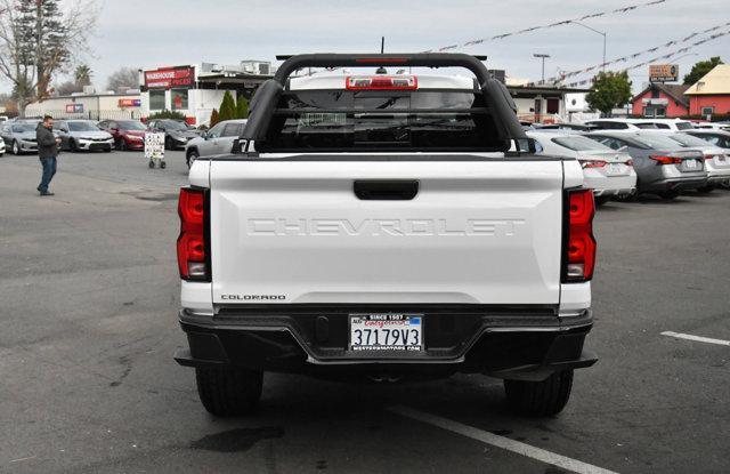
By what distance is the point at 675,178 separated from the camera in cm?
1933

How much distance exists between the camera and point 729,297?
895 centimetres

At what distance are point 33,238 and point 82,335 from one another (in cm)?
650

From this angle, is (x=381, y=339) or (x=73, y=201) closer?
(x=381, y=339)

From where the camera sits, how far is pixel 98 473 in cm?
436

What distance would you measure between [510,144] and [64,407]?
10.8 ft

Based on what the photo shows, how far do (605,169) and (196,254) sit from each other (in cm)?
1465

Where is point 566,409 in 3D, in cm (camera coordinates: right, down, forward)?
(124, 106, 538)

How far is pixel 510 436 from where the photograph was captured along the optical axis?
4887mm

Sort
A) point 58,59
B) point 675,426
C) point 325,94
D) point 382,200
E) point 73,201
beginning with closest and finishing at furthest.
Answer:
point 382,200
point 675,426
point 325,94
point 73,201
point 58,59

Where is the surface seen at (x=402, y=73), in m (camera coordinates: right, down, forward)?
(0.27, -1.17, 6.25)

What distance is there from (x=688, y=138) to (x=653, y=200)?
3.09 m

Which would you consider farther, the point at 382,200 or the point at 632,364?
the point at 632,364

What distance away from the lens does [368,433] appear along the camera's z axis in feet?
16.3

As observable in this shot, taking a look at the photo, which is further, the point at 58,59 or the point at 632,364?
the point at 58,59

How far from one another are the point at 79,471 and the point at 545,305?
246 centimetres

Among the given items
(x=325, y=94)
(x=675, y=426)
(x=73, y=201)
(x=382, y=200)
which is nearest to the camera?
(x=382, y=200)

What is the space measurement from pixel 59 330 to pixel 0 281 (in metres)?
2.77

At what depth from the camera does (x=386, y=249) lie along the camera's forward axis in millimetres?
4137

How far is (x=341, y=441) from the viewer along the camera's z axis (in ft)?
15.8

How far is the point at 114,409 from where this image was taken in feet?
17.6

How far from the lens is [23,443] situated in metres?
4.76

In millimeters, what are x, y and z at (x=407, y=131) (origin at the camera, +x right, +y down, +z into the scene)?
(307, -752, 6266)
